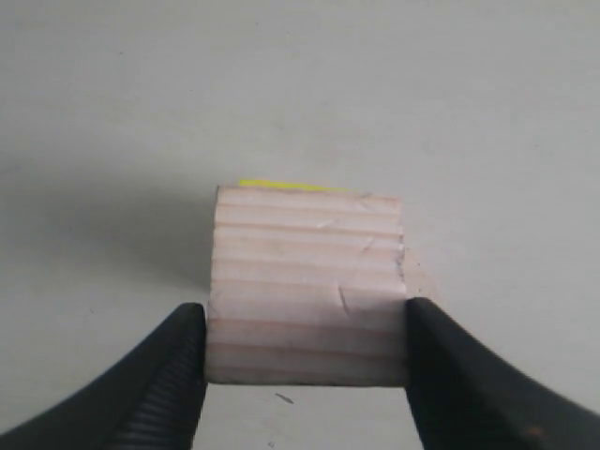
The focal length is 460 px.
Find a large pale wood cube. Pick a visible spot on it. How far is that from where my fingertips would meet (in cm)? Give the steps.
Where the fingertips would meet: at (304, 336), depth ≈ 12.0 cm
Large pale wood cube: at (309, 290), depth ≈ 10.8 cm
Forward = object depth - fingertip depth = 10.8 - 12.0 = -1.2 cm
Right of the fingertips ≈ 0.1 cm
Down from the fingertips ≈ -1.4 cm
Straight-line distance = sqrt(forward^2 + right^2 + down^2) = sqrt((-1.2)^2 + 0.1^2 + (-1.4)^2) = 1.8 cm
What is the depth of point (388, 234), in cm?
11.4
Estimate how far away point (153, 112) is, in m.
0.392
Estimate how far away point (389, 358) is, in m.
0.106
